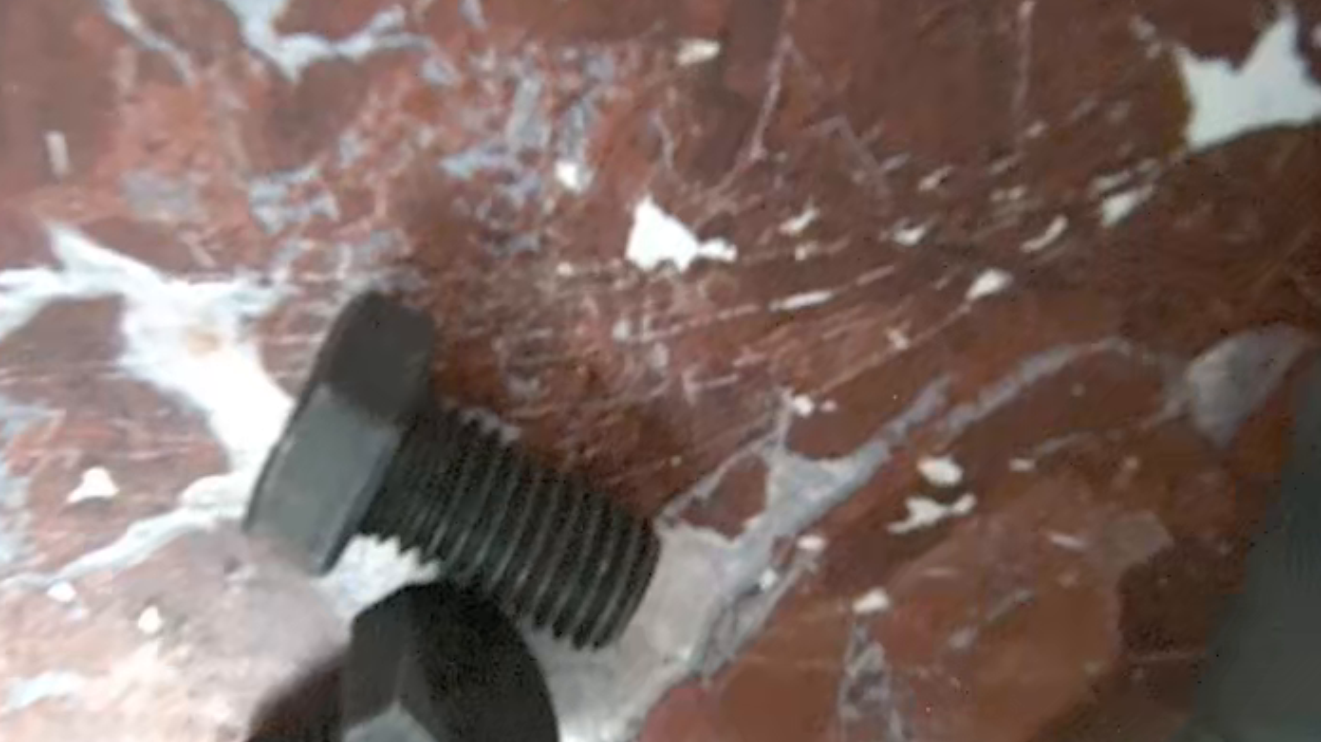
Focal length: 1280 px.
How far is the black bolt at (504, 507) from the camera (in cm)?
11.1
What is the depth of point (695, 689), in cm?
12.6
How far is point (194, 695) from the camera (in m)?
0.133
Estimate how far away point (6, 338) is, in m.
0.125
